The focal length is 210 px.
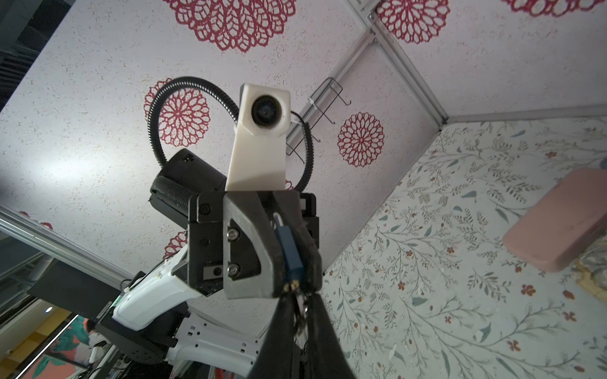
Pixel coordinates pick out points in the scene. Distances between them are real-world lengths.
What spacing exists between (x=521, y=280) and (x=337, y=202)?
48.0 cm

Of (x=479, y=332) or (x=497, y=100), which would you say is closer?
(x=479, y=332)

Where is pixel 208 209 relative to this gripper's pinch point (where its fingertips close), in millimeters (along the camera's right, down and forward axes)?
(-65, -34, 56)

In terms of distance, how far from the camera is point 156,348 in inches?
14.14

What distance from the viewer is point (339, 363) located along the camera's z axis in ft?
0.194

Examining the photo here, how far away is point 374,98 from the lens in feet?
2.295

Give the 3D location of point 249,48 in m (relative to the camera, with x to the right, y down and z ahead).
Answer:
(-0.147, -0.358, 0.594)

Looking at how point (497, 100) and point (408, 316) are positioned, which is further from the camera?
point (497, 100)

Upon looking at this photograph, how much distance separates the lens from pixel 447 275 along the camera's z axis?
42.0 centimetres

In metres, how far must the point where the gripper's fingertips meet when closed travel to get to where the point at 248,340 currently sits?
0.440

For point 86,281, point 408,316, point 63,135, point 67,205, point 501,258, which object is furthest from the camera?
point 86,281

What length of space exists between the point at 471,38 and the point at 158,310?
2.607 feet

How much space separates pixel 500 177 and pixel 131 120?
906mm

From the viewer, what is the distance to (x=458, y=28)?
19.28 inches

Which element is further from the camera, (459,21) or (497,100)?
(497,100)

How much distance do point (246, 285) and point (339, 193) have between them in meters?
0.648

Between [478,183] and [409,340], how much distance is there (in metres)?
0.353

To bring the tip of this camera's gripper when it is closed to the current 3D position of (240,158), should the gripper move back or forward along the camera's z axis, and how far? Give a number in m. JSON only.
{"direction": "forward", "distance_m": 0.070}

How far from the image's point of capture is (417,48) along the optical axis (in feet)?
2.006

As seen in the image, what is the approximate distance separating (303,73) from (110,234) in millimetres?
723

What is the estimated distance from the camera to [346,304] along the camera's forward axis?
567mm

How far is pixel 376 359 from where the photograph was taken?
427 millimetres

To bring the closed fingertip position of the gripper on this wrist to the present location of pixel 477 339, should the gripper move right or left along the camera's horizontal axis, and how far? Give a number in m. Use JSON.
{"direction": "right", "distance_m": 0.277}

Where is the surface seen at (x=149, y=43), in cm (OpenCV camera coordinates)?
(-39.1, -34.0, 54.4)

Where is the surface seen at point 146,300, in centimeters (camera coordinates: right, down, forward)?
(-22.4, 15.7, 30.6)

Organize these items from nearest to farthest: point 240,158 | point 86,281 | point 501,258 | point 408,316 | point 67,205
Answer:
point 240,158 → point 501,258 → point 408,316 → point 67,205 → point 86,281

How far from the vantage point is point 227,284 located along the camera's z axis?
0.141 metres
